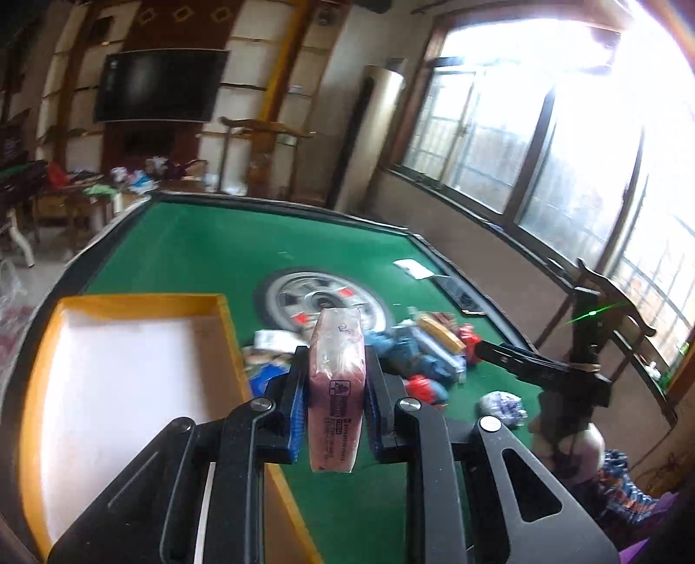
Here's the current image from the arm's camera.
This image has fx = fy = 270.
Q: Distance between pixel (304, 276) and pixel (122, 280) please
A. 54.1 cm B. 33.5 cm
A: B.
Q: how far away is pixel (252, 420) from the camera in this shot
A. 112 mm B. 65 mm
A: B.
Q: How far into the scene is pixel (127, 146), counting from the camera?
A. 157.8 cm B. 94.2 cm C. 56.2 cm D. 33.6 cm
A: A.
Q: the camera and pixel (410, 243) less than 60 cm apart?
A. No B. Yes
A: A.
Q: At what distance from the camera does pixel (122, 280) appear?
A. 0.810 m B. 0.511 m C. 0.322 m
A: C.
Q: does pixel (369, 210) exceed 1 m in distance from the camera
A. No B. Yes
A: B.
